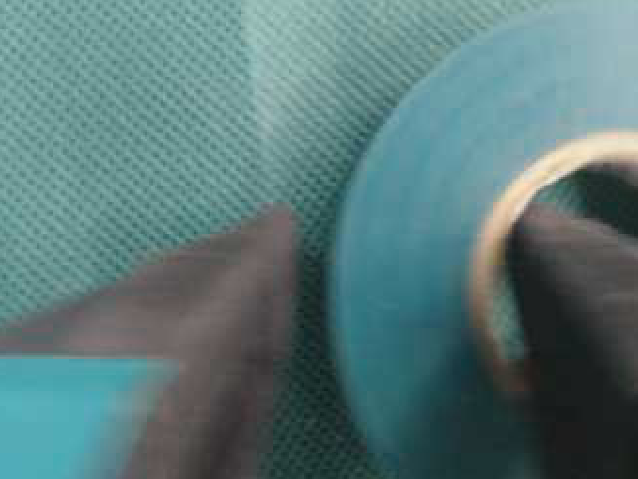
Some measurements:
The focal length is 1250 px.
the point at x=315, y=57 depth estimate (cm)	16.6
camera-to-point at x=101, y=267 distance (cm)	16.4
the point at x=293, y=448 camera depth (cm)	16.4
camera distance the point at x=328, y=436 minus the point at x=181, y=317 (cm)	4.2
